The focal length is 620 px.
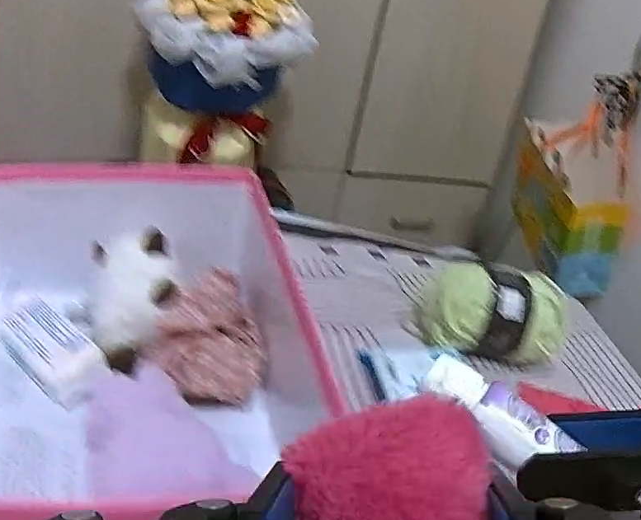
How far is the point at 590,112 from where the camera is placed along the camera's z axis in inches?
34.93

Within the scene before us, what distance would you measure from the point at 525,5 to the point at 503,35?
83mm

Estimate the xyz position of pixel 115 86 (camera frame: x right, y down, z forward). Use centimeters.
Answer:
(-36.7, -31.5, 103.6)

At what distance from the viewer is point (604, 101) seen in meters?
0.905

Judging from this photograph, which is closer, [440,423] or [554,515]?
[554,515]

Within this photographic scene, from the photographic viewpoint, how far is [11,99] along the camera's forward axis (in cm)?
98.7

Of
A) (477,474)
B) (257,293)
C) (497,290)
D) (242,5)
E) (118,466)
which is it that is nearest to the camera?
(477,474)

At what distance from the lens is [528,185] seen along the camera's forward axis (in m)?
1.033

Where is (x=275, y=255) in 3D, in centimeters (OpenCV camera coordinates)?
(-2.7, -0.3, 37.0)

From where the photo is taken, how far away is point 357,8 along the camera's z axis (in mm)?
1075

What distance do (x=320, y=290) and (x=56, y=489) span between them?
0.301 metres

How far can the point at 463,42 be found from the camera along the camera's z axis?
115.6 centimetres

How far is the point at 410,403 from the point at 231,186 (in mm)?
321

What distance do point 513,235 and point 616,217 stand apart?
38.3cm

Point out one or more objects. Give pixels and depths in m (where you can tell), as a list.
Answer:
- green yarn ball (480, 313): 0.460 m
- white plush cat (127, 295): 0.390 m
- patterned cloth (214, 340): 0.376 m
- fluffy magenta pompom (391, 493): 0.128 m
- tube (490, 406)
- flower bouquet (222, 64): 0.792 m

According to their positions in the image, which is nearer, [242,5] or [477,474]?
[477,474]

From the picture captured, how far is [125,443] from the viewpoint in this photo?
305 millimetres

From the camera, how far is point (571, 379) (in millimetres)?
505
